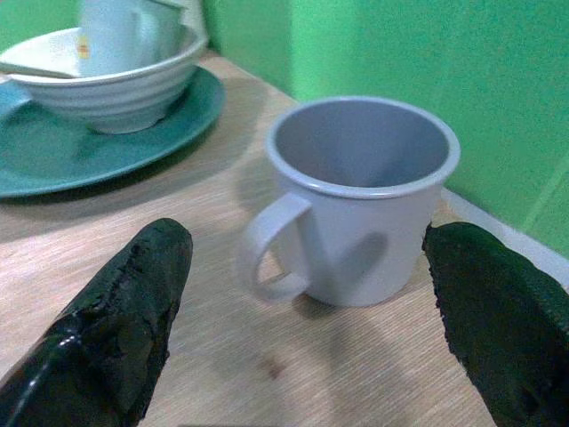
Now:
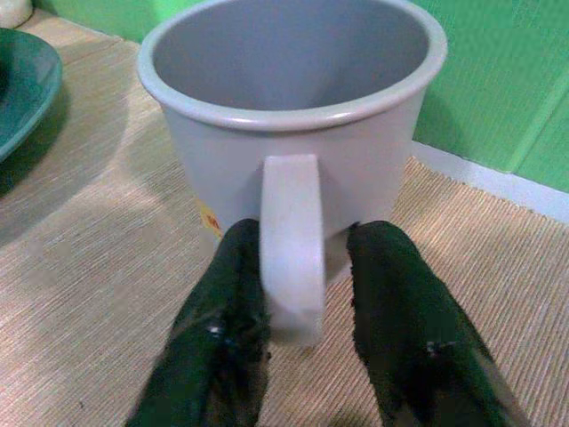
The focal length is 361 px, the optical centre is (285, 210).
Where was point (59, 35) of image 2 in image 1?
[220, 70]
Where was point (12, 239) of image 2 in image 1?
[171, 193]
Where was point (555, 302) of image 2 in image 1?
hidden
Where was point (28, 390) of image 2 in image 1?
hidden
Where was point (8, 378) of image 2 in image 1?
hidden
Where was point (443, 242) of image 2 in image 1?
hidden
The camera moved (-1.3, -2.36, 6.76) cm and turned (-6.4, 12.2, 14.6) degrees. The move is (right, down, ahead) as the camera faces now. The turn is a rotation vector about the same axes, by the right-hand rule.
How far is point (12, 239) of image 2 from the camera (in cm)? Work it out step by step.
Same point in image 1: (171, 193)
Lens distortion: small
Without the rotation = (171, 193) rotated by (6.4, -12.2, -14.6) degrees = (72, 192)
Disparity in x = 72 - 12 = 60 px
Pixels from centre = 72 - 285 = -213 px
Depth = (focal length * move right - pixels from centre * move ahead) / disparity = (361 * (-1.3) - (-213) * 6.76) / 60 = (-469.3 - (-1439.88)) / 60 = 970.58 / 60 = 16.2 cm
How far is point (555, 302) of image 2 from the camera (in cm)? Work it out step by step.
Same point in image 1: hidden, so can't triangulate
Depth by eye ~ 12.6 cm
